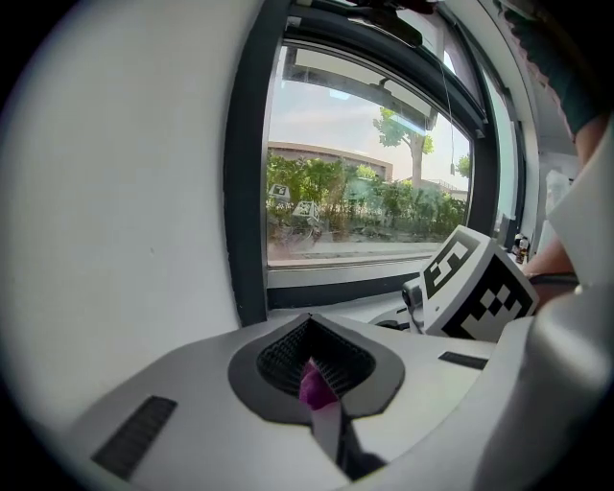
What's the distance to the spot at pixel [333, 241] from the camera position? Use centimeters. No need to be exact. 36 centimeters
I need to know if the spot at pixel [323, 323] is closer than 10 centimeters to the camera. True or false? true
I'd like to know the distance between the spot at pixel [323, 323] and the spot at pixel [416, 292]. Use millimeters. 88 millimeters
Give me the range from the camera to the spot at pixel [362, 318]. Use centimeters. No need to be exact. 25 centimeters
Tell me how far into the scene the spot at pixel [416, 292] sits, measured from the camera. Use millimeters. 107 millimeters
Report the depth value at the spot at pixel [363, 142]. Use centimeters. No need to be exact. 30 centimeters
